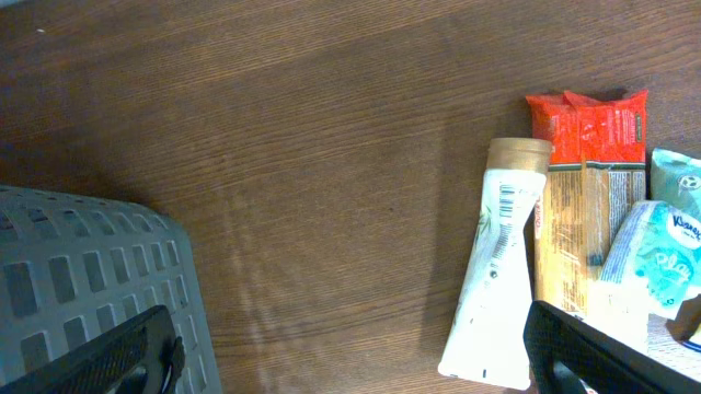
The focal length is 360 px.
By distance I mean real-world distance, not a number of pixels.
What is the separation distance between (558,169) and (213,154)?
32.0 cm

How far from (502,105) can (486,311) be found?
0.611ft

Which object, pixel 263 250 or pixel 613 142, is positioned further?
pixel 263 250

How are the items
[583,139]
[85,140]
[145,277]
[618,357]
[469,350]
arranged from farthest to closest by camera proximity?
[85,140], [469,350], [583,139], [145,277], [618,357]

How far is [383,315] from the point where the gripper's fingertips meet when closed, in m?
0.259

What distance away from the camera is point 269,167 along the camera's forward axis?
0.354 metres

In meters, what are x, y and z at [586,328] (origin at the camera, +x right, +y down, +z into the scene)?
(0.051, 0.029, 0.077)

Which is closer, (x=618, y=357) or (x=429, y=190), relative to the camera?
(x=618, y=357)

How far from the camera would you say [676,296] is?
0.835ft

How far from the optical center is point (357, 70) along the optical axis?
0.345m

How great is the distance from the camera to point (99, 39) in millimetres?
376

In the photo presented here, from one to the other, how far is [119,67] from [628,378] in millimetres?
461

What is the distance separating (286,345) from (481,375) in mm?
184

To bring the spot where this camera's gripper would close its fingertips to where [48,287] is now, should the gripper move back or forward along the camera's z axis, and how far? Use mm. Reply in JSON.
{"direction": "forward", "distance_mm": 88}

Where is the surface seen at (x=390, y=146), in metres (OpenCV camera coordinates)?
(0.037, -0.050, 0.341)

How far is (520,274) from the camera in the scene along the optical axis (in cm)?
29.2

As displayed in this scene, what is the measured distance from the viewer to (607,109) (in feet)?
0.935

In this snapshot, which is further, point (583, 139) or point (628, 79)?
point (628, 79)

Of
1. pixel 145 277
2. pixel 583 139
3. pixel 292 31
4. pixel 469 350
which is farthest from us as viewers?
pixel 292 31

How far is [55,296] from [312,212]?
0.672 feet

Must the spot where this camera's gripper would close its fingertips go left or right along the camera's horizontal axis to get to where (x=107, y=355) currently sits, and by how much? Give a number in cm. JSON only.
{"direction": "left", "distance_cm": 4.9}

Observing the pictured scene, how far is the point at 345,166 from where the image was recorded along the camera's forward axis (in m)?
0.346

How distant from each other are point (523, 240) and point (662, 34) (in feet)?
0.742

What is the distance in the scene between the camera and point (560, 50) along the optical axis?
32.3 cm

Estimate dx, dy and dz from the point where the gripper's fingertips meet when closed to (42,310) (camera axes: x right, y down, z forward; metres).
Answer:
(-0.155, 0.023, 0.081)

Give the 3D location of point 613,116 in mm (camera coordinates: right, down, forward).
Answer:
(212, -66, 285)

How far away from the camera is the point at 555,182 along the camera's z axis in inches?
11.57
